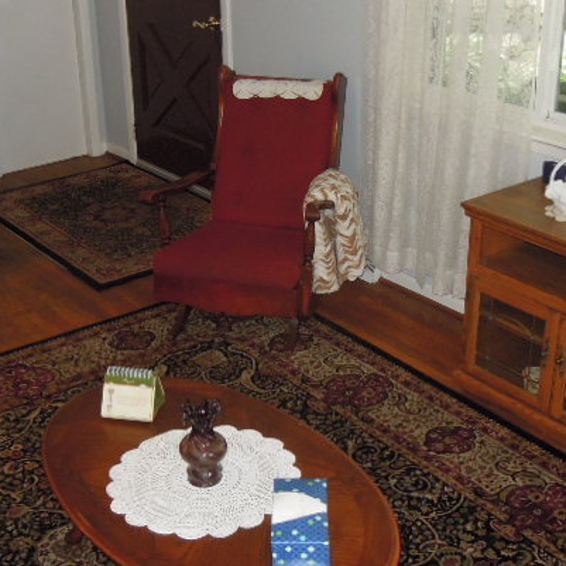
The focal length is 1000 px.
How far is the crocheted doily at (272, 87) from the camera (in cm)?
366.1
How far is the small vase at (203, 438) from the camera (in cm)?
247.0
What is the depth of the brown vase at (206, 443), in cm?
247.0
